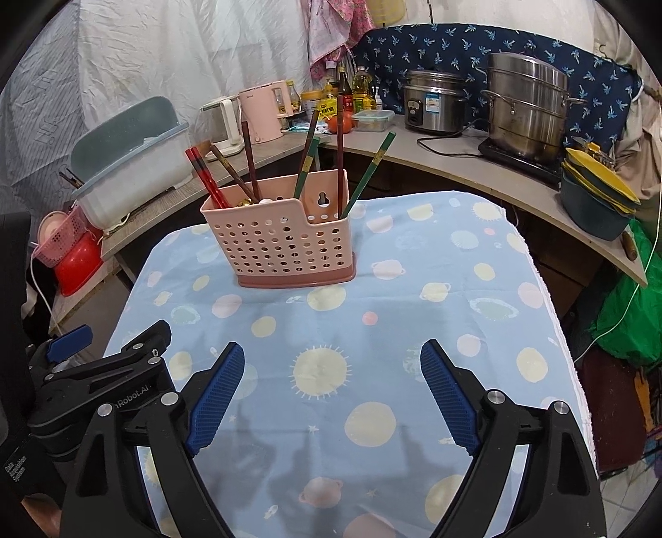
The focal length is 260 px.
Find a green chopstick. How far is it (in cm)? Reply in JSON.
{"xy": [375, 161], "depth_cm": 23.6}
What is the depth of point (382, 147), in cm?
22.4
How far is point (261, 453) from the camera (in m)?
0.22
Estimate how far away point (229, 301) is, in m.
0.37
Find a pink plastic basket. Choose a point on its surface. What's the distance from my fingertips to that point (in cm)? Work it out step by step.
Where the fingertips would meet: pixel (334, 349), depth ~ 12.9 cm
Pink plastic basket: pixel (272, 245), depth ~ 32.3 cm
Forward = object depth - fingertip depth = 32.3 - 12.9 = 19.4 cm
Right of the fingertips ~ -7.8 cm
Down from the fingertips ~ -7.9 cm
Straight-line distance = sqrt(forward**2 + right**2 + down**2) = sqrt(19.4**2 + (-7.8)**2 + (-7.9)**2) = 22.4 cm
